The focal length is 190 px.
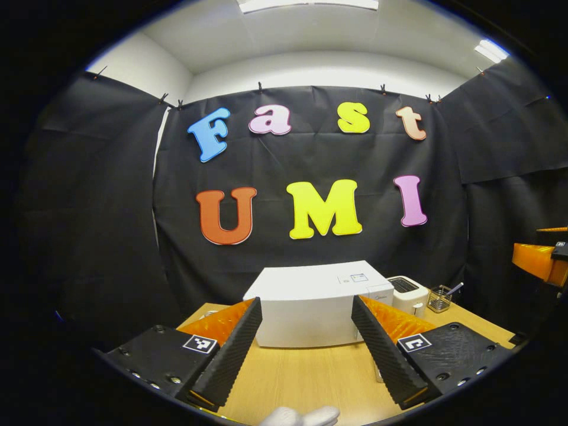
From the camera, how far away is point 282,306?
0.398 m

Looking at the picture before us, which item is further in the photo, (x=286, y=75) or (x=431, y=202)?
(x=286, y=75)

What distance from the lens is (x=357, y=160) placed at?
825 mm

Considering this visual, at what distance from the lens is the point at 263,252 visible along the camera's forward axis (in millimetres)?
820

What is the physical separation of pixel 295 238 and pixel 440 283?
856 mm

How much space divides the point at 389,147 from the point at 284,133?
53.8cm

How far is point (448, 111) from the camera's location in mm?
625

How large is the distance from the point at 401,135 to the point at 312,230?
0.756m

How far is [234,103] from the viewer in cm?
88.2

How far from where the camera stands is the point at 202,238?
825mm

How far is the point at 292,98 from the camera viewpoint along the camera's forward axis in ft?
2.831

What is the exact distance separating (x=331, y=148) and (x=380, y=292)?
2.405ft

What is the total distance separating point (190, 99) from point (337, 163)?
105.5 cm

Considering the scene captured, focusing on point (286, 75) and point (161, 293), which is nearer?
point (161, 293)

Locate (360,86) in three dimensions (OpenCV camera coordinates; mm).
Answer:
(427, -888, 838)

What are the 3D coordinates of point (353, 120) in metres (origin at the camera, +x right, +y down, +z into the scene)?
(0.345, -0.554, 0.833)

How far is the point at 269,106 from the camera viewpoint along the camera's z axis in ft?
2.840

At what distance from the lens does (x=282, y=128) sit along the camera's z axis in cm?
85.4

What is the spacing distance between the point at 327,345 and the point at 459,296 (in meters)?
1.057

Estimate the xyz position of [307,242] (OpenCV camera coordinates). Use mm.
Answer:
(104, 147, 820)
